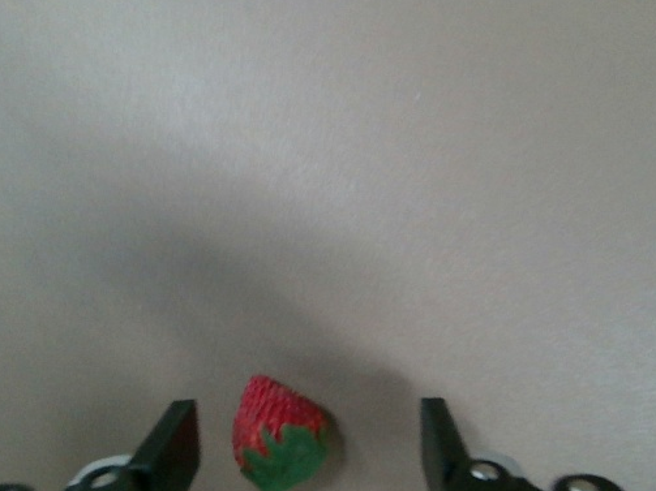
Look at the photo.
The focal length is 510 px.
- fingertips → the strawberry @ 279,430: 10 mm.
